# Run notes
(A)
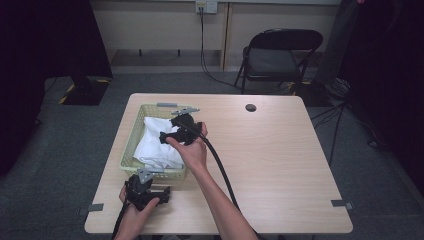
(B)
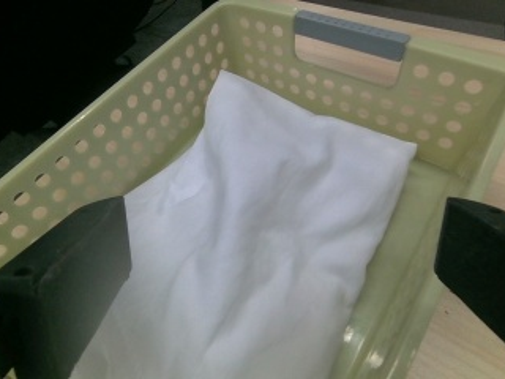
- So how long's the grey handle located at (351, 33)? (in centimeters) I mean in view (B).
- about 7.8 centimetres
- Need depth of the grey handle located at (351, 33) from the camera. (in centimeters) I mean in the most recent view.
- about 22.2 centimetres
